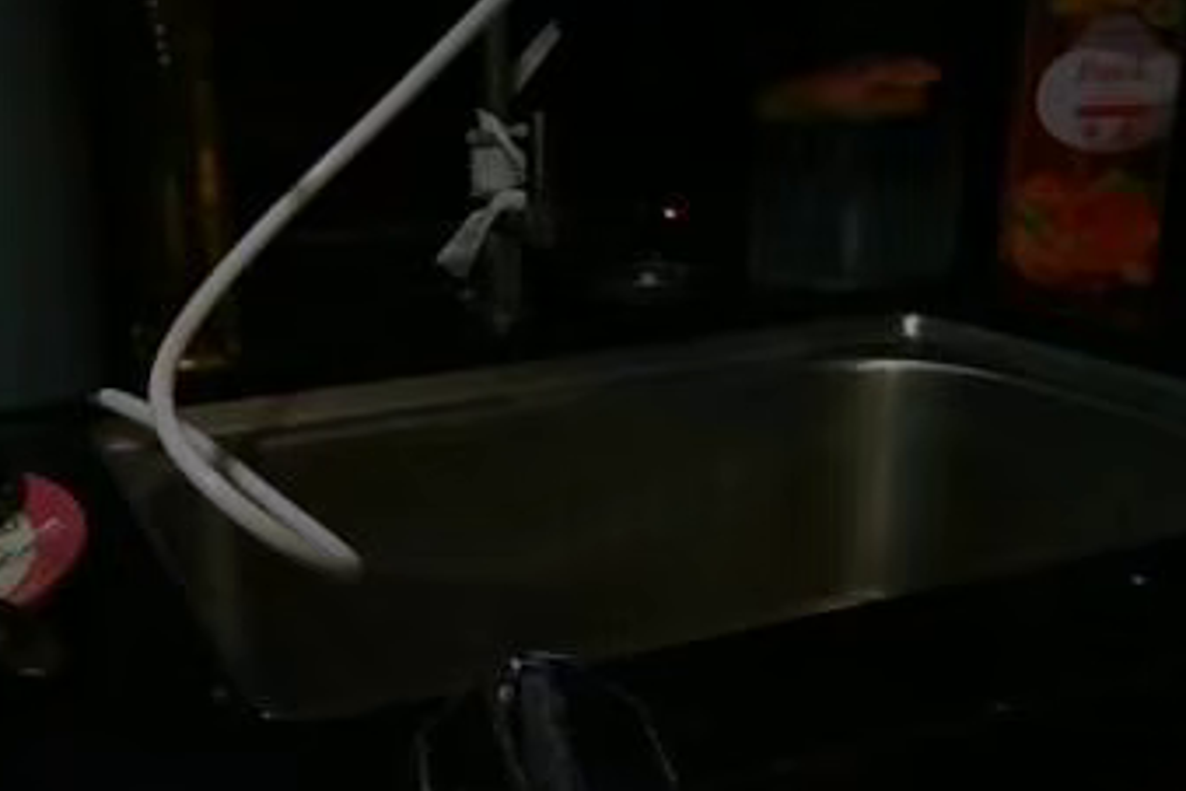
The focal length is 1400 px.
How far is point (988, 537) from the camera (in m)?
0.797
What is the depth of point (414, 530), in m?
0.762
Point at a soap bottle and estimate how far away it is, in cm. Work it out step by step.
Pixel: (1096, 92)
Endpoints: (1027, 33), (1179, 52)
Size in the image = √((1179 − 1027)² + (52 − 33)²) = 153 px
Physical size ≈ 8.3 cm
Distance from the camera = focal length × physical size / size in the image = 1400 × 8.3 / 153 = 75.9 cm
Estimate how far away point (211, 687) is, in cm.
38.2
